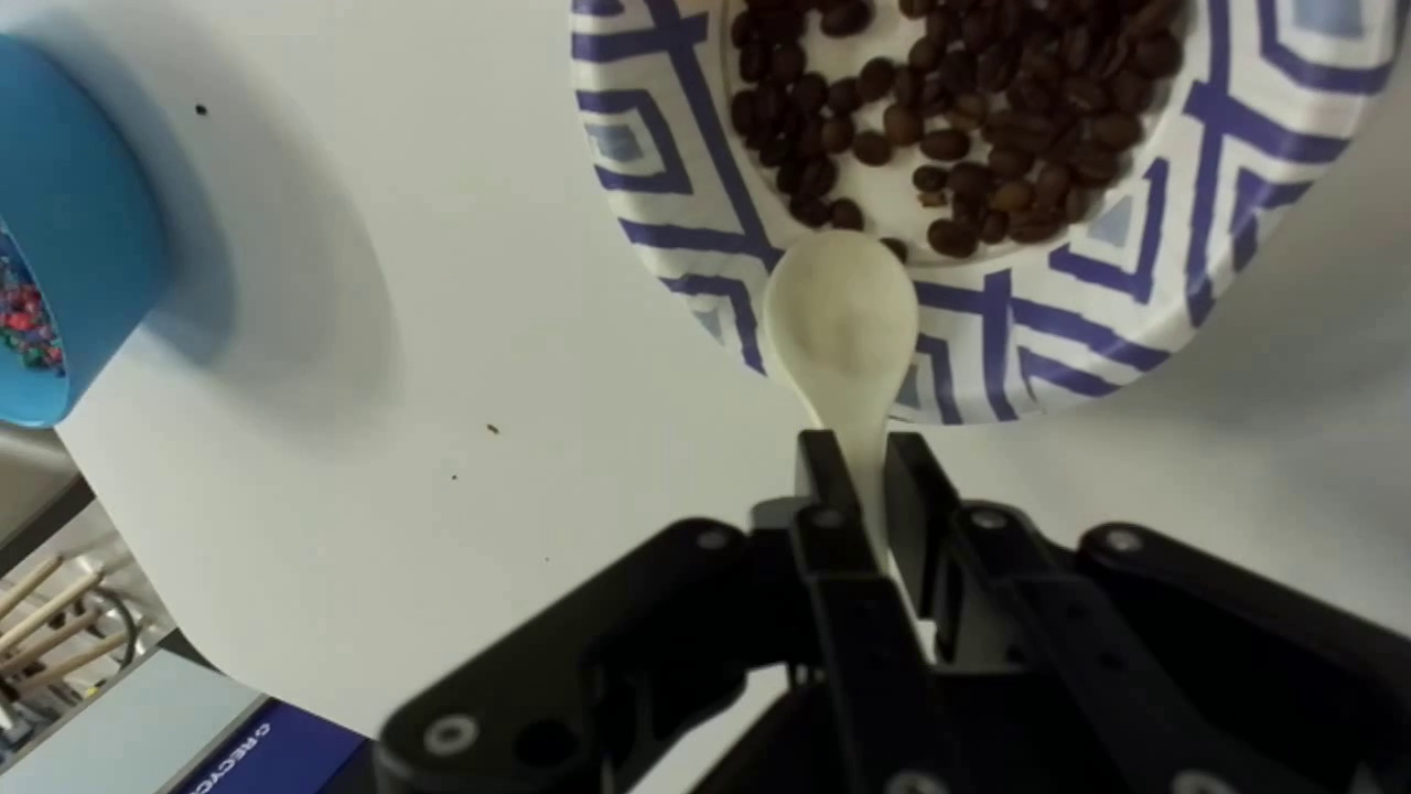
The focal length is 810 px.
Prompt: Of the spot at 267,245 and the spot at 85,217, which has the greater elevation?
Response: the spot at 85,217

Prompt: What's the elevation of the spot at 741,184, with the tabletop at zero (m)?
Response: 0.019 meters

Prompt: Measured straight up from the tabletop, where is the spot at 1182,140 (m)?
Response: 0.017 meters

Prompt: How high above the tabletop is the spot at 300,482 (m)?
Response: 0.000 meters

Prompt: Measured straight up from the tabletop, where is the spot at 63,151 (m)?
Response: 0.030 meters

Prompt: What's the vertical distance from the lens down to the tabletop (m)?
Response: 0.196 meters

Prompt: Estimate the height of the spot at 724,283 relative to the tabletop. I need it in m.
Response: 0.035 meters

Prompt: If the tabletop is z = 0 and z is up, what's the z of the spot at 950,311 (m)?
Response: 0.021 meters

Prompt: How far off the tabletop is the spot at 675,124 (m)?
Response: 0.029 meters

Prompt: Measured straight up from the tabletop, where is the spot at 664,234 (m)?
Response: 0.041 meters

